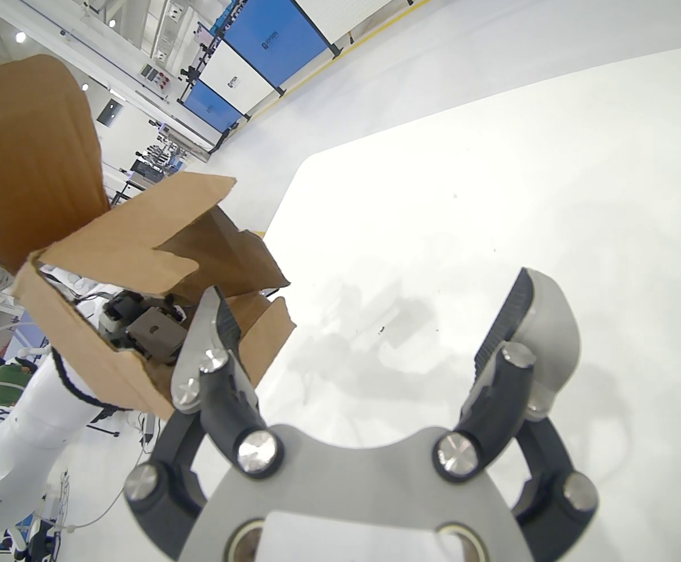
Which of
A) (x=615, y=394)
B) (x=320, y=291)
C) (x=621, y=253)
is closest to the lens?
(x=615, y=394)

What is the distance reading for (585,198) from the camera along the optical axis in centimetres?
25.6

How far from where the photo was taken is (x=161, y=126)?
505.9 centimetres

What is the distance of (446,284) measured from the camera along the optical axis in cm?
32.3

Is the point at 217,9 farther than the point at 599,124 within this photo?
Yes

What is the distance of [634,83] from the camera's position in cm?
25.8

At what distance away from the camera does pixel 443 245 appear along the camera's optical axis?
34.8 cm

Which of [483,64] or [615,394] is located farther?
[483,64]

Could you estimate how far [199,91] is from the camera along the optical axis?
15.403ft

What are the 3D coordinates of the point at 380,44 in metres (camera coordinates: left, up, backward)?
(-0.419, 2.427, -2.623)

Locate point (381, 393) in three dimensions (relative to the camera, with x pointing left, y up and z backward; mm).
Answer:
(-52, -134, -326)

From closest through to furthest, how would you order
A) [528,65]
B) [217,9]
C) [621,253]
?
[621,253] < [528,65] < [217,9]

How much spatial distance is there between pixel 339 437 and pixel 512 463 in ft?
0.631

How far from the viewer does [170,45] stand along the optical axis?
4.628 meters

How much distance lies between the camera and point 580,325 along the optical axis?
0.730ft

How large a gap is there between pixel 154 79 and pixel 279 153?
369.5cm

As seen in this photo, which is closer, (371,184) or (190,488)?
(190,488)

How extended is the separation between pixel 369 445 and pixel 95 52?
6.466 metres

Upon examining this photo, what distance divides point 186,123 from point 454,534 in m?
6.618

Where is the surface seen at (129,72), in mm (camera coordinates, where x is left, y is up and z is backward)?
(3558, 3508, -4303)

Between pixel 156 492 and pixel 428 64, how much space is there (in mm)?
2537

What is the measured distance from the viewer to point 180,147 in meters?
5.313

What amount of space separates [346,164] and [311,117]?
2895mm
